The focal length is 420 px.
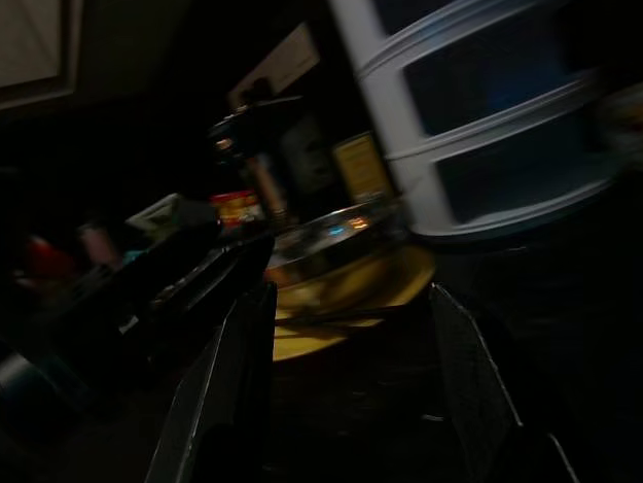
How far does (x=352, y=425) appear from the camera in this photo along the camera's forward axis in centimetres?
23.2

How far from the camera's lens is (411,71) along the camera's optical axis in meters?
0.41

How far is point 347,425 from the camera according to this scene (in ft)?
0.77

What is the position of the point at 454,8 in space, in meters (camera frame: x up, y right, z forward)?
(0.210, 0.120, 0.371)

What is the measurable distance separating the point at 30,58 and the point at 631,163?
1.36 metres

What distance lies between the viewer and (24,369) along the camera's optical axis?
16.4 centimetres

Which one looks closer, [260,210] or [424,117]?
[424,117]

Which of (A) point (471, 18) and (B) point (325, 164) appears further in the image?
(B) point (325, 164)

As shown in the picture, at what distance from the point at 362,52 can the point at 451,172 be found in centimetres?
16.1

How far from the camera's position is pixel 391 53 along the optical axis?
1.354ft

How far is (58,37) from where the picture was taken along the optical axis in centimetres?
100.1

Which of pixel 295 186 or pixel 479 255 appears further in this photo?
pixel 295 186

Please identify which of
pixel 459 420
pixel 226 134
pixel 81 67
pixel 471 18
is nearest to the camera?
pixel 459 420

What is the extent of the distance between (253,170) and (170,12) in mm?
589

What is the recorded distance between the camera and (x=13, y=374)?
164mm

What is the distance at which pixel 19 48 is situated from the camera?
1068mm

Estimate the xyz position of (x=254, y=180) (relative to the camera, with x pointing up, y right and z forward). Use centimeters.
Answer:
(10.4, -11.4, 70.5)

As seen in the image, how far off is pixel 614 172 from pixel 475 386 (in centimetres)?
43.0

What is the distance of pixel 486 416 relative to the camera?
77 mm

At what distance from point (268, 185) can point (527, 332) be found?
0.52 m

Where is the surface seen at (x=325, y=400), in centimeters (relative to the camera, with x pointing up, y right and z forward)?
(-10.0, 0.2, 26.6)

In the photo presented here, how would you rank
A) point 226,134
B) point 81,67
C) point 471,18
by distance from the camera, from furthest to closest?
point 81,67 → point 226,134 → point 471,18

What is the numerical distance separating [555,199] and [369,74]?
9.15 inches
